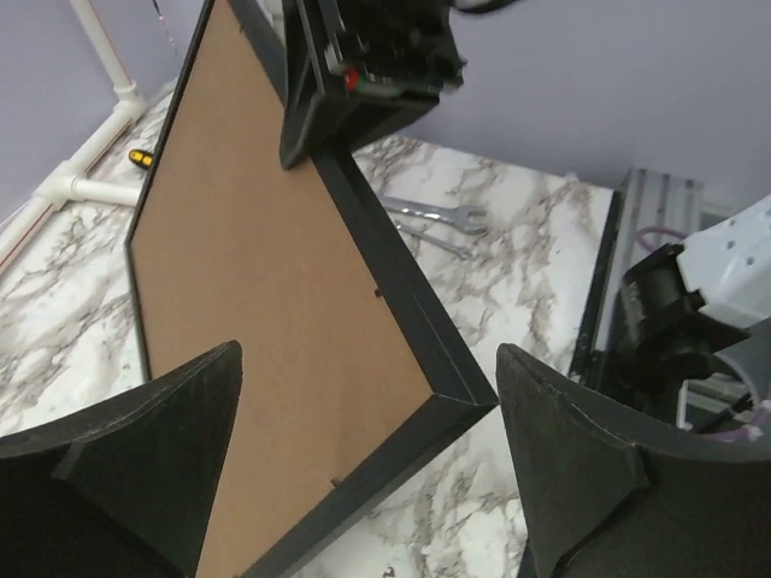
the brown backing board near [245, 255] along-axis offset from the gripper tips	14 centimeters
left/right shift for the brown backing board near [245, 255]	left by 9 centimeters
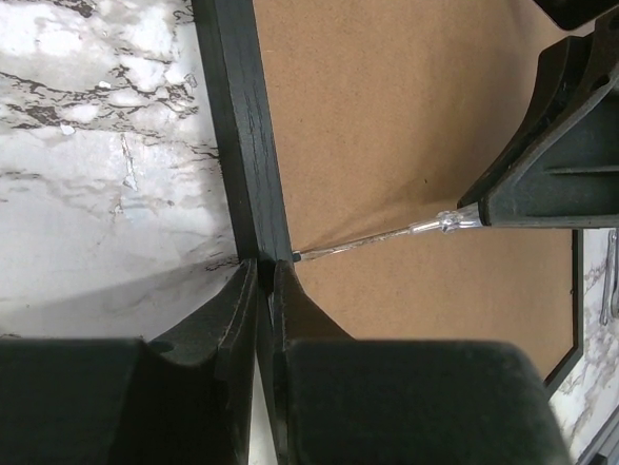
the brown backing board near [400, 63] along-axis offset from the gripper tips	11 centimeters
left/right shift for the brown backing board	right by 6 centimeters
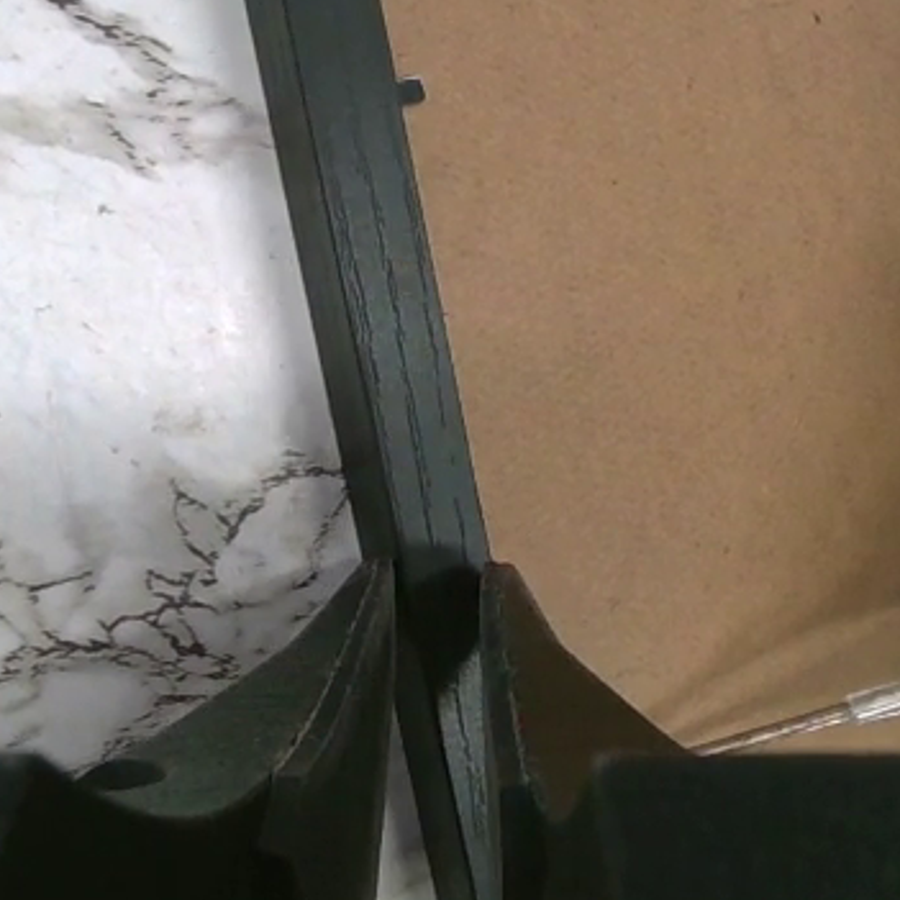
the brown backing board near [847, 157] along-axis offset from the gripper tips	9 centimeters
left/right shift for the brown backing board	right by 8 centimeters
